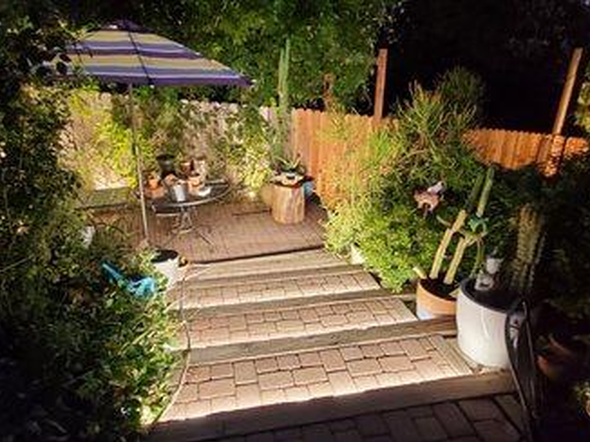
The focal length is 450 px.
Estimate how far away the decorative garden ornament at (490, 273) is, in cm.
380.5
